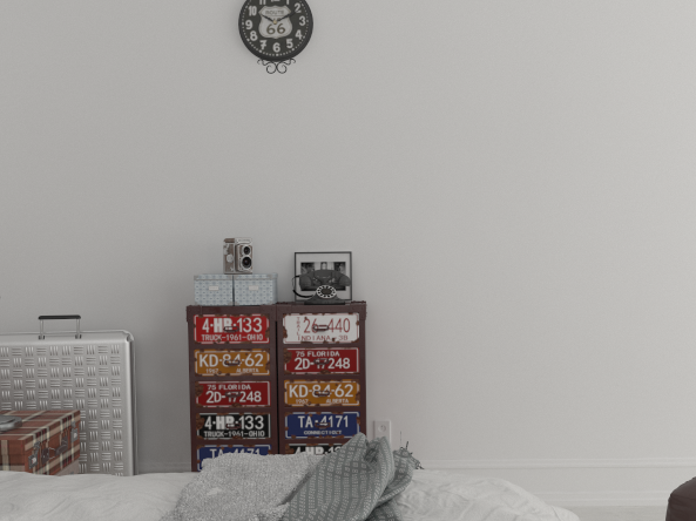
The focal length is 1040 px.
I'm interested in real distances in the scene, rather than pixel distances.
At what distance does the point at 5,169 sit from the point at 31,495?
8.29ft

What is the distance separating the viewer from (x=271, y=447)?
4.37 meters

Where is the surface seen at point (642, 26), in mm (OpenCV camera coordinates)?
(1284, -1017, 4604)

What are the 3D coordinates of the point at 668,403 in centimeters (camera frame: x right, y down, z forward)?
(143, 64, 461)

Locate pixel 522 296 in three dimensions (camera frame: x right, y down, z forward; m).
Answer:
(0.78, 0.16, 4.62)

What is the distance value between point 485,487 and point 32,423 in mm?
1792

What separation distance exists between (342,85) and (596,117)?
1.13 meters

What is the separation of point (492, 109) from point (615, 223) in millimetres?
740

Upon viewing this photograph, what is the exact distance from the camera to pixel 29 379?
4358 mm

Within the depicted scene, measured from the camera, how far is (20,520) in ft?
7.64

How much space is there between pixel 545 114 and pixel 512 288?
77cm

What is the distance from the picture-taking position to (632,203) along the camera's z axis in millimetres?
4607

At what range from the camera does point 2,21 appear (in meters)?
4.67

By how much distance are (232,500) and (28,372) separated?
2.27 m

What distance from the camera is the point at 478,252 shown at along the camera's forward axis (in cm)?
463

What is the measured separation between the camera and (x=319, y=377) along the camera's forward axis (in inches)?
172

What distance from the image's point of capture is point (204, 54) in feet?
15.3

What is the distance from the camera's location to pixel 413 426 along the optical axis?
15.2 ft
